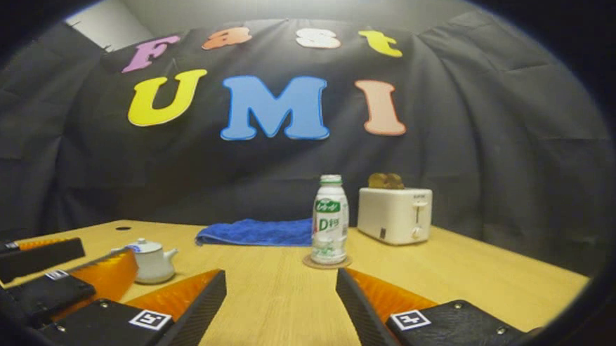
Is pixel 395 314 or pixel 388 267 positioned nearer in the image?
pixel 395 314

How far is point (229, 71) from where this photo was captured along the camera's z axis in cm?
71.2

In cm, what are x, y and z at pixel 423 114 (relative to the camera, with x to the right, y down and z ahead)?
(51.1, -30.5, 76.1)

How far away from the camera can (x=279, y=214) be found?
26.34 inches

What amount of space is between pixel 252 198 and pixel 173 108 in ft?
1.72

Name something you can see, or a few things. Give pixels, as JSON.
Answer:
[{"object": "water bottle", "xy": [329, 219]}, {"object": "table", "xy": [487, 266]}]

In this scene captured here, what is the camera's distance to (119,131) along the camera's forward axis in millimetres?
558

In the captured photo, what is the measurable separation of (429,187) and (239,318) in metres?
0.79

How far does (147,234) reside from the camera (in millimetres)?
449

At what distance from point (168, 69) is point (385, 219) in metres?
1.04

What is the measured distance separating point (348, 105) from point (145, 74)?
858 mm

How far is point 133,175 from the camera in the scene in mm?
606

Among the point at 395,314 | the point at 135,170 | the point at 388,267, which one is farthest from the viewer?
the point at 135,170

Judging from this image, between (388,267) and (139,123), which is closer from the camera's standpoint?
(388,267)

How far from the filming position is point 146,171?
639mm

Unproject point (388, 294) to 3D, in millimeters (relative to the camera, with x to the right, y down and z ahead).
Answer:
(52, 75, 97)

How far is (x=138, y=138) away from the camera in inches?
24.20

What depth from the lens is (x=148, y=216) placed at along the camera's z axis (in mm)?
626
